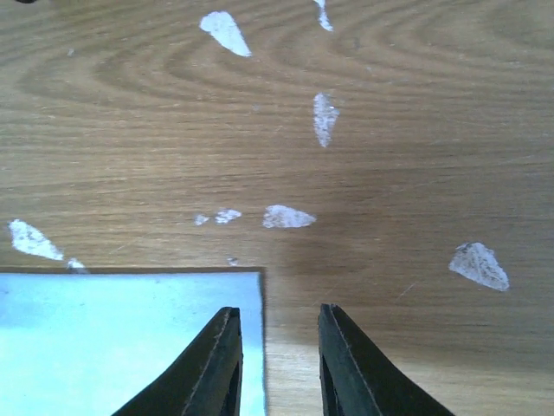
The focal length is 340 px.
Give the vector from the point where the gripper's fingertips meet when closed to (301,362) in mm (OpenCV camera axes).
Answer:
(8, 23, 28)

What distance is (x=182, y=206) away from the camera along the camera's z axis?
0.423 feet

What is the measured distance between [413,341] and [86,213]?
13.4cm

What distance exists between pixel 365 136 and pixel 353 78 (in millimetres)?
20

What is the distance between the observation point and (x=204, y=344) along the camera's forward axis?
0.07 m

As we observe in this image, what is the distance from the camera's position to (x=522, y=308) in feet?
0.36

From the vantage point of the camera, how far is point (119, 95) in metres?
0.13

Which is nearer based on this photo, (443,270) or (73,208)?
(443,270)

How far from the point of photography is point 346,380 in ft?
0.23

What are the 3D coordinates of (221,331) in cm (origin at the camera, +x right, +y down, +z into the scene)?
(-1.3, 2.8, 7.7)

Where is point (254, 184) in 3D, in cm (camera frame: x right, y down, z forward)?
(-0.9, -0.9, 12.3)

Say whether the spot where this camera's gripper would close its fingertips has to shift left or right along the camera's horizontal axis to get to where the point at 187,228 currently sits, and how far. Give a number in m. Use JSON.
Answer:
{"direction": "left", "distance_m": 0.035}

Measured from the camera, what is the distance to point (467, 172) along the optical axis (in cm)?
11.0

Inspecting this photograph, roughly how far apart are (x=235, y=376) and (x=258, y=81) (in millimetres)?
95

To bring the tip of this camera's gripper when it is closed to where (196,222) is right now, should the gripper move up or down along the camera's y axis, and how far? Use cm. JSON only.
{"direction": "up", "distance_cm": 2.8}

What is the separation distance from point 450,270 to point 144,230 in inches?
4.44

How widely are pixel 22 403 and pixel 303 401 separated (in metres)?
0.12

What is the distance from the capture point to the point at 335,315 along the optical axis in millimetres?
85

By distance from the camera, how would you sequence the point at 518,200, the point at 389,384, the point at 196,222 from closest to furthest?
the point at 389,384 < the point at 518,200 < the point at 196,222

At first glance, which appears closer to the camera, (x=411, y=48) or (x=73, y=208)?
(x=411, y=48)

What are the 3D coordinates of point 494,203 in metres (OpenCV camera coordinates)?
(0.070, -0.002, 0.109)

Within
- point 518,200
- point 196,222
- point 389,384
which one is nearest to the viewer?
point 389,384

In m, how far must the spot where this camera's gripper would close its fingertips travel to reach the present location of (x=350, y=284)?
0.04

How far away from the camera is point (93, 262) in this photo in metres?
0.14

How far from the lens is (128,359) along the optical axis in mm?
137

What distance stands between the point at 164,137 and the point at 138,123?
0.041ft

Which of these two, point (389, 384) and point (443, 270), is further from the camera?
point (443, 270)
